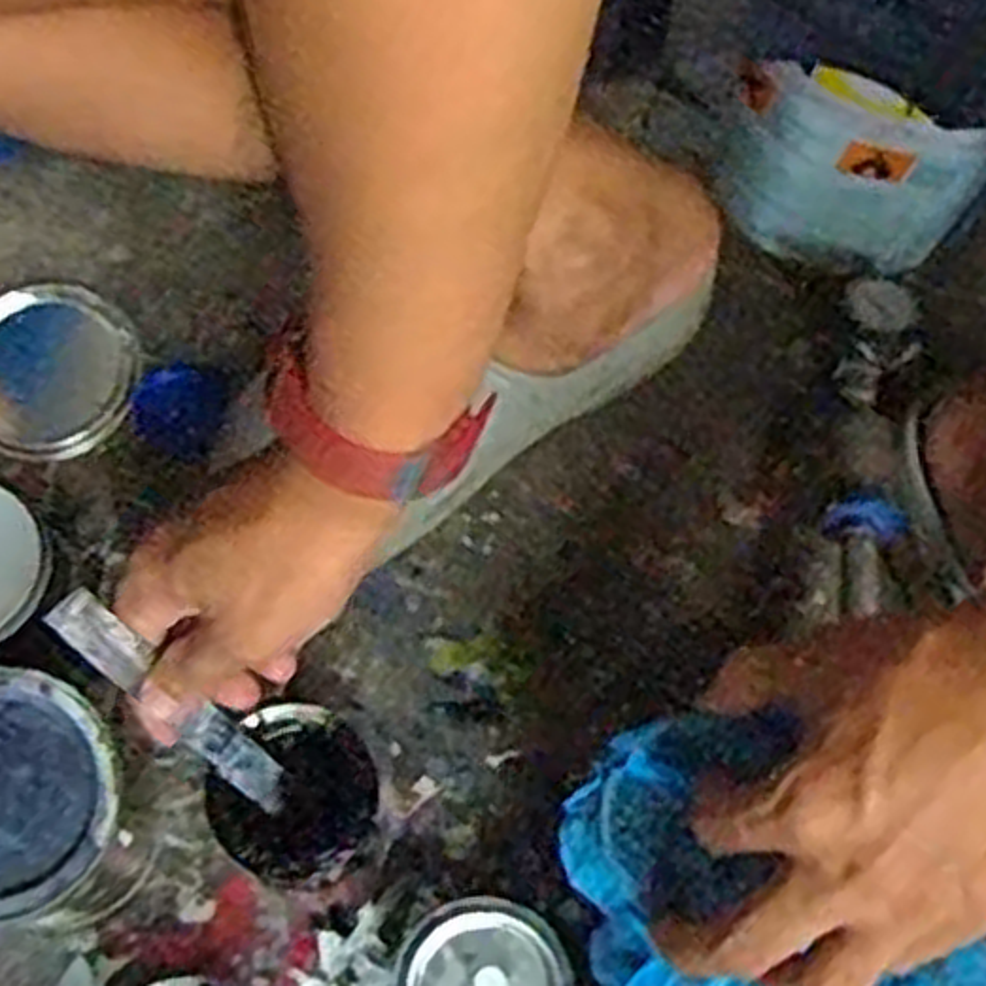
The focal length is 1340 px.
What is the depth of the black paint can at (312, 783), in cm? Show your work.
Opposite edges: (289, 701), (289, 889)
Physical size ≈ 8.5 cm
Size in pixels = 889 − 701 = 188 px
Depth = focal length × physical size / size in pixels = 1340 × 8.5 / 188 = 60.6 cm
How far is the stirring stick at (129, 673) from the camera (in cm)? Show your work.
Opposite edges: (57, 602), (283, 805)
Physical size ≈ 12.3 cm
Size in pixels = √((283 − 57)² + (805 − 602)²) = 304 px
Depth = focal length × physical size / size in pixels = 1340 × 12.3 / 304 = 54.2 cm
